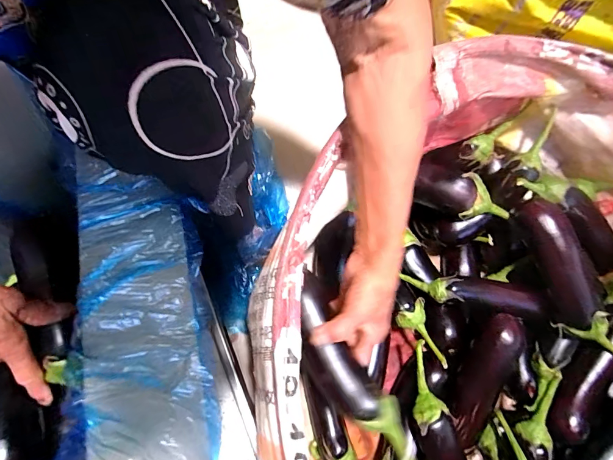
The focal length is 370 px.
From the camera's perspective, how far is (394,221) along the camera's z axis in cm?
36.7

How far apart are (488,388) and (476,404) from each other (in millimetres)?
28

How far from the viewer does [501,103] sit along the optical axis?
476 millimetres

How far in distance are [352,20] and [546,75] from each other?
0.997ft

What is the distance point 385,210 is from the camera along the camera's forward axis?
369 mm

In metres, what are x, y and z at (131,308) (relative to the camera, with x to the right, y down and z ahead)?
(-0.138, 0.062, 0.283)

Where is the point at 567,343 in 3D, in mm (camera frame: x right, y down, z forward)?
(356, 155, 514)

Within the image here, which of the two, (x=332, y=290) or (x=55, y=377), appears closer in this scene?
(x=55, y=377)

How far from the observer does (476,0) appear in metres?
0.549

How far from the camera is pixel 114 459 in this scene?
224 millimetres

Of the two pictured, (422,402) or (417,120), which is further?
(422,402)

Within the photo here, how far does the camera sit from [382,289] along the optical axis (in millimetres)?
382

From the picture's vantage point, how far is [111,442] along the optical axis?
0.232 metres

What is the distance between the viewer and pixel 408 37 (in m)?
0.297

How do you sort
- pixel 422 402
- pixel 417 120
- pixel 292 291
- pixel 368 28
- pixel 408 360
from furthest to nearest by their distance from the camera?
pixel 408 360, pixel 422 402, pixel 292 291, pixel 417 120, pixel 368 28

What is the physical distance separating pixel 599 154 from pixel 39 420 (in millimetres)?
749

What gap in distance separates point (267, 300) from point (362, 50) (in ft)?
0.817

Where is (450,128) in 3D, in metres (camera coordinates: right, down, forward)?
(0.193, -0.137, 0.501)

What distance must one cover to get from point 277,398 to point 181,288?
13.4 centimetres

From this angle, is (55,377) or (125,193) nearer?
(125,193)

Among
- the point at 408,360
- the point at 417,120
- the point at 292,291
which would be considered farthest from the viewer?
the point at 408,360

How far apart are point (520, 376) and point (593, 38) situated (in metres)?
0.457

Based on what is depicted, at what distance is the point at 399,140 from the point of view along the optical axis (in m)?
0.334
